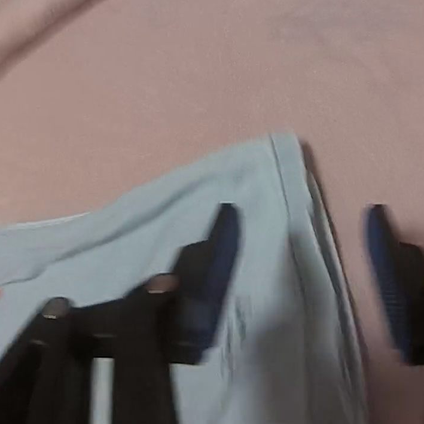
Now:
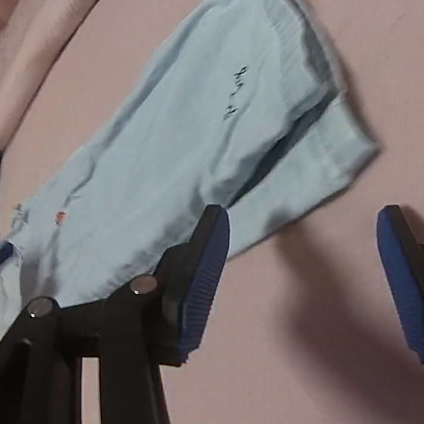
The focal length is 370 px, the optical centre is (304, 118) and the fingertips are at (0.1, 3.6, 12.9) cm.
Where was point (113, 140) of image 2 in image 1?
[67, 259]
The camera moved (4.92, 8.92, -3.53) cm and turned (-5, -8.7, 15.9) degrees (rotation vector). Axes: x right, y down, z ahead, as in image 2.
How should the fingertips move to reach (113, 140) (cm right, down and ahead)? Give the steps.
Match in image 1: (67, 259)
Lens distortion: too large to triangulate
Depth by eye ~ 25.3 cm
Right of the camera ~ -14.5 cm
Down from the camera ~ 1.7 cm
From the fingertips = (right, down, depth) - fingertips = (-14.5, 1.7, 25.3) - (0.1, 3.6, 12.9) = (-14.6, -1.9, 12.4) cm
If I closed now, would that point be between the fingertips? no
